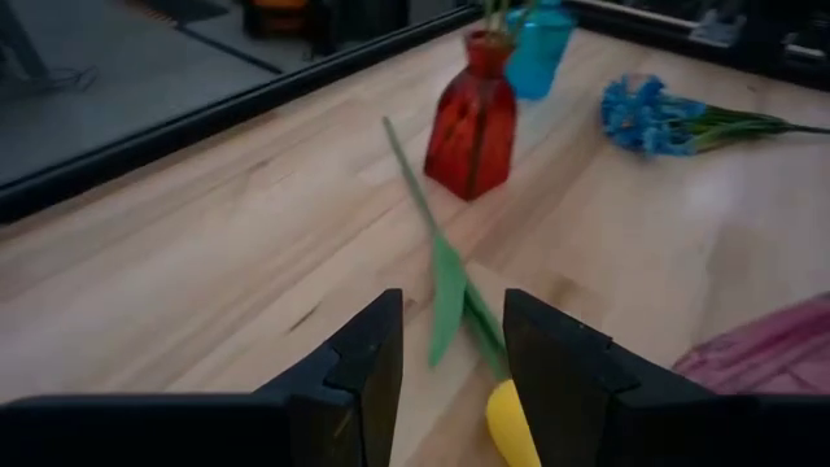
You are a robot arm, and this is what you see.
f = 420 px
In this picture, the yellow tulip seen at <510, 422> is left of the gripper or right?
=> right
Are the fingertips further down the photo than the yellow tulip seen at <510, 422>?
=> no
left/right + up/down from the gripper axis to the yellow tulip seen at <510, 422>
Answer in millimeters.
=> 29 millimeters right, 80 millimeters down
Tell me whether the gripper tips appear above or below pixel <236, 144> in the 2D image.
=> below
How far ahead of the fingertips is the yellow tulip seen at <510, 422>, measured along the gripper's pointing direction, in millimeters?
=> around 45 millimeters
